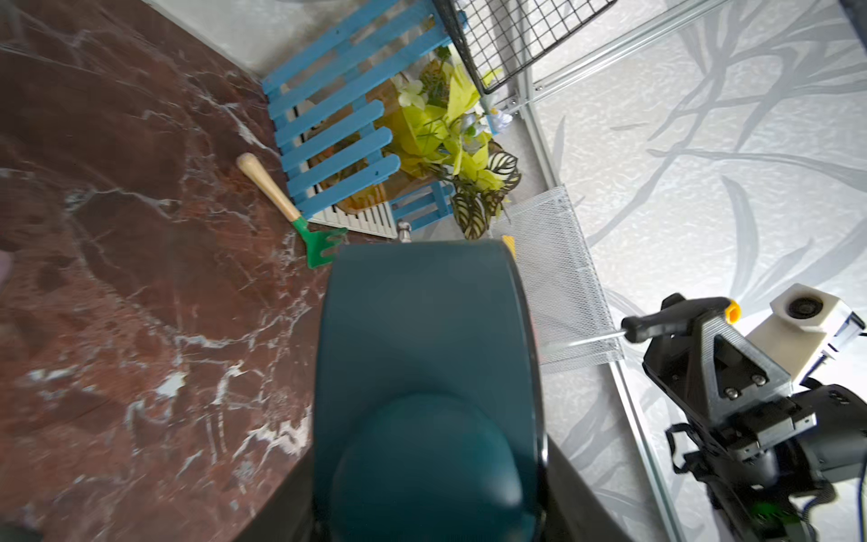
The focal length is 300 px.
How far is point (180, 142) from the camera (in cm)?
30.7
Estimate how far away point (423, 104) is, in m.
0.418
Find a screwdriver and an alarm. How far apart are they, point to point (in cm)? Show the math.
Screwdriver: pixel (676, 319), depth ≈ 24.3 cm
Alarm: pixel (422, 356), depth ≈ 7.1 cm
Offset across the image ≈ 19.9 cm
Depth offset = 24.3 - 7.1 = 17.2 cm
Straight-line distance = √(offset across the image² + depth offset²) = √(19.9² + 17.2²) = 26.3 cm
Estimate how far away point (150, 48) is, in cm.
30.9
